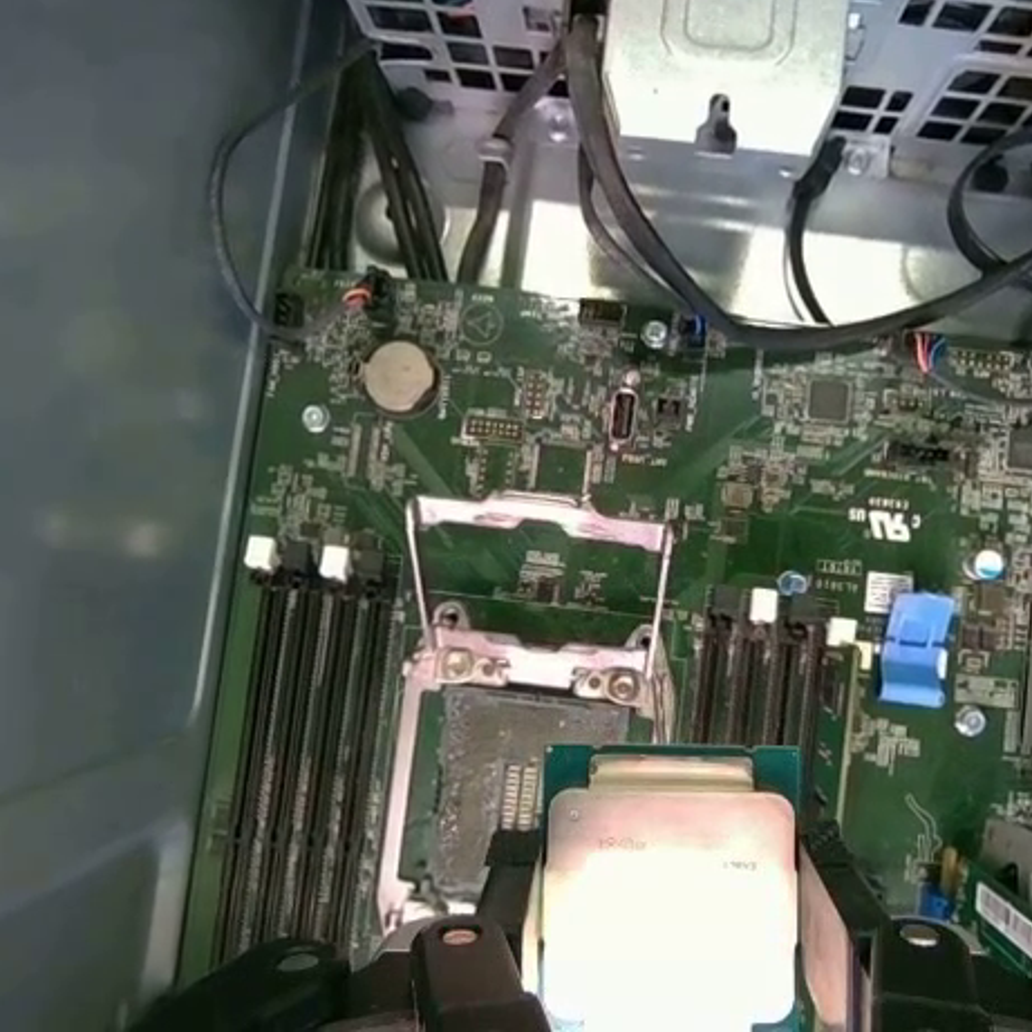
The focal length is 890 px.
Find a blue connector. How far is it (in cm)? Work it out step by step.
Pixel: (914, 650)
Edges: (908, 703), (922, 595)
Apparent size = sqrt((922 - 908)**2 + (703 - 595)**2) = 109 px
Physical size ~ 3.0 cm
Depth = focal length * physical size / apparent size = 890 * 3.0 / 109 = 24.5 cm
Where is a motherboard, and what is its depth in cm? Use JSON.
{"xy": [1012, 618], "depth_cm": 24.9}
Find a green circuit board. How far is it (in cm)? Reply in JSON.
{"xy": [833, 471], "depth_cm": 25.3}
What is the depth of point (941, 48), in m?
0.222
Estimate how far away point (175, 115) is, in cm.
19.6
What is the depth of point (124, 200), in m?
0.180
